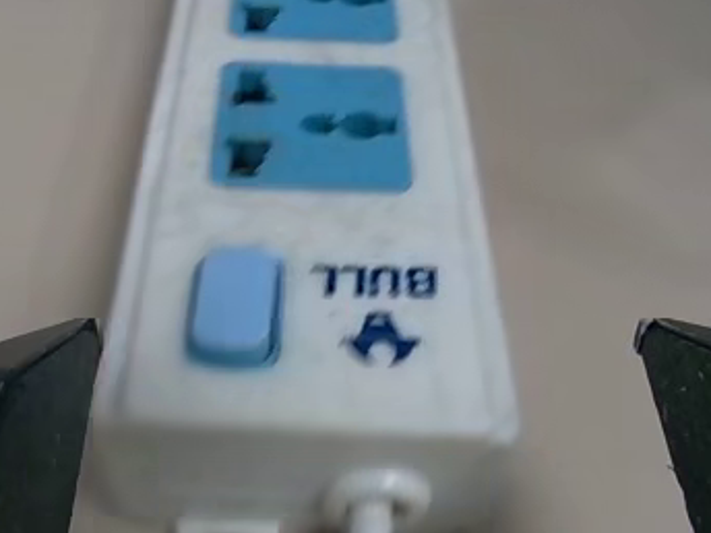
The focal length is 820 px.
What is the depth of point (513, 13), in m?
0.23
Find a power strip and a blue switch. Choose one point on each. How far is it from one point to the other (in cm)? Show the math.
Power strip: pixel (306, 325), depth ≈ 11.7 cm
Blue switch: pixel (234, 325), depth ≈ 11.2 cm
Offset in the image plane ≈ 1.0 cm
Depth offset = 11.7 - 11.2 = 0.5 cm
Total distance = √(offset in the image plane² + depth offset²) = √(1.0² + 0.5²) = 1.1 cm
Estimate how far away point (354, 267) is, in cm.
12.4
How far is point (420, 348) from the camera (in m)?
0.12
